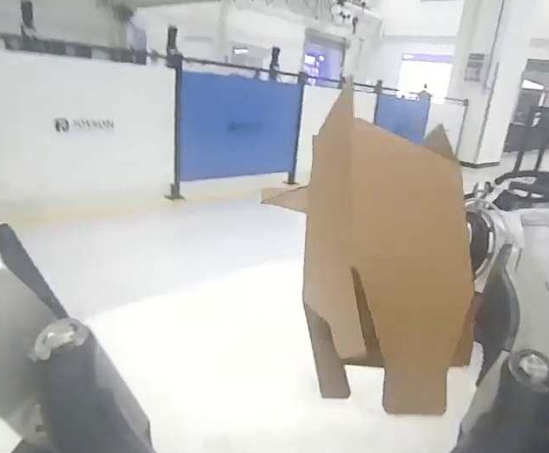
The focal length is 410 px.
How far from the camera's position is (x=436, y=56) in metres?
6.25

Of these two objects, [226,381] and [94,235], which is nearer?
[226,381]

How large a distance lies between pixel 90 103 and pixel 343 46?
15.762ft

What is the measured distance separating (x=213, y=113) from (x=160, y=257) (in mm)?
1618

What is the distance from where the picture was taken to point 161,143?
351.4cm

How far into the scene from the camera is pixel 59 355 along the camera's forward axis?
79 mm

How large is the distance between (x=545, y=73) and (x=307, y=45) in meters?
4.02

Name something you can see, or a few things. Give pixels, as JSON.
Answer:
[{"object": "carton", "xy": [386, 254]}]

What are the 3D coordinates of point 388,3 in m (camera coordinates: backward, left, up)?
(-6.466, -1.835, 3.583)

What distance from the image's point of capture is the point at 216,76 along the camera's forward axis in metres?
3.60

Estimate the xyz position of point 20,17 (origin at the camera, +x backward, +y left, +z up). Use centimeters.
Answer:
(-544.7, 336.9, 276.0)

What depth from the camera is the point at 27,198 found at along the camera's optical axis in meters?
2.98

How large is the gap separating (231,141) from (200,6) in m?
3.60

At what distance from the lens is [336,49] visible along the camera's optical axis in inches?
259.89

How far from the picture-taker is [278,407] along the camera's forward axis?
50.5 cm

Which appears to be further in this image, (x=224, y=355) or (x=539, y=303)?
(x=224, y=355)

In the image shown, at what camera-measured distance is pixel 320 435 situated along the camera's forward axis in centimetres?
46.5
